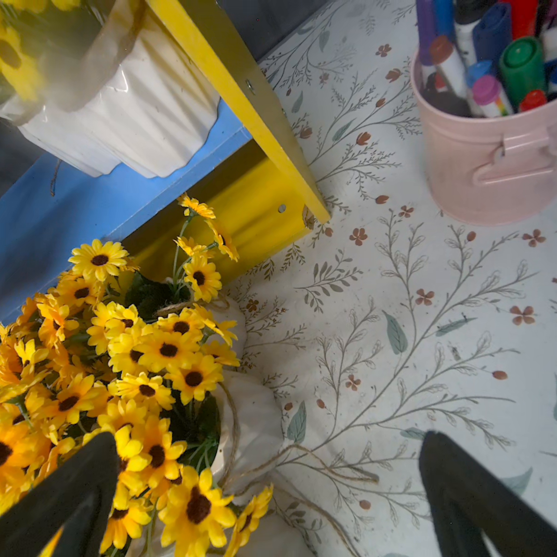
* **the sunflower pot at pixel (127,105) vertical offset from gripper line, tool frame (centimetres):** 8.8 up
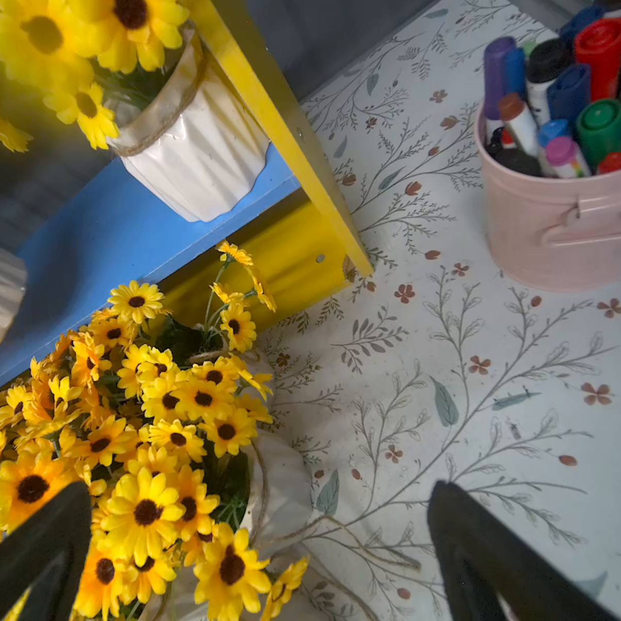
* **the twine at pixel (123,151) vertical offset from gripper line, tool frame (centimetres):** 7.0 up
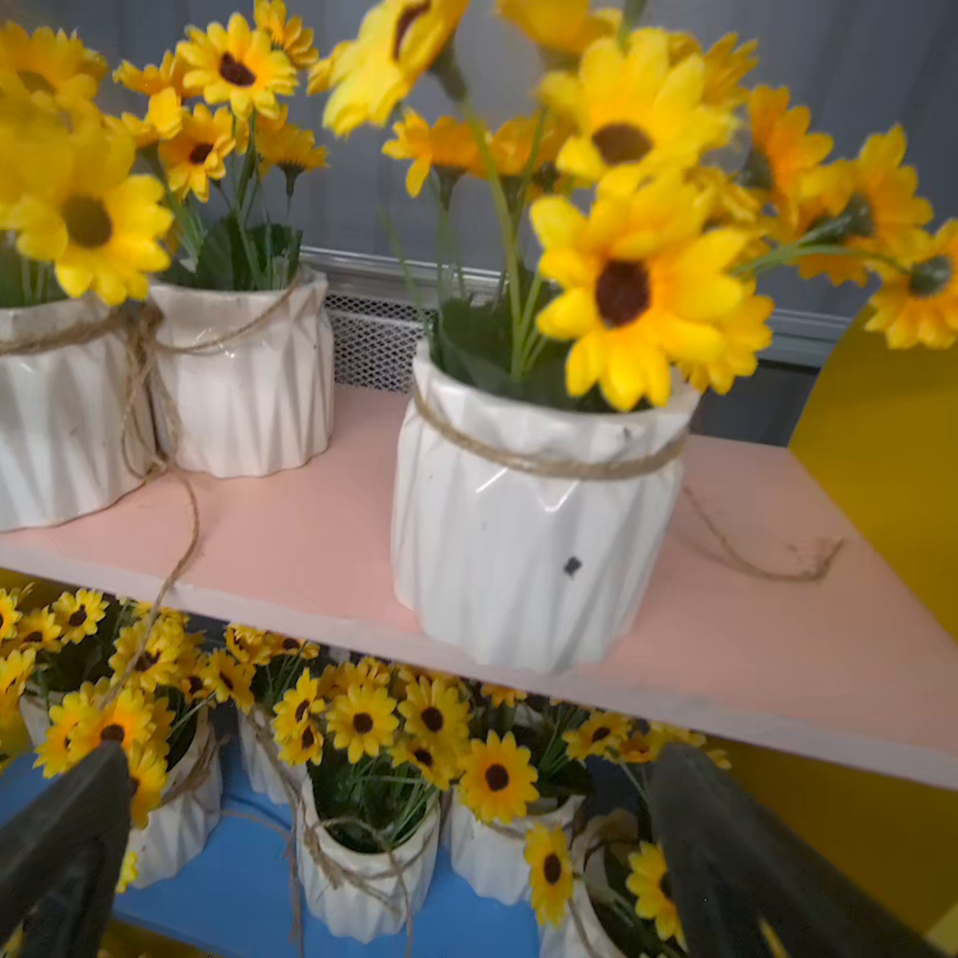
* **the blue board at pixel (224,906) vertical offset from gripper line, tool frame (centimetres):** 29.3 down
